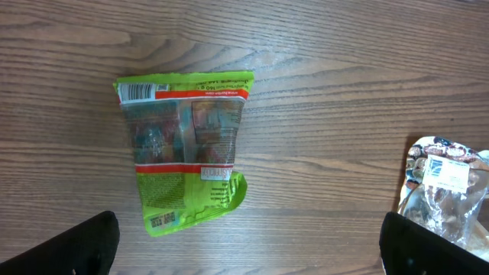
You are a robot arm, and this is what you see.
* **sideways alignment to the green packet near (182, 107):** left 6.2 centimetres
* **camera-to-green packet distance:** 24.5 centimetres
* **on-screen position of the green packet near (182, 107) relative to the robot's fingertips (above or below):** above
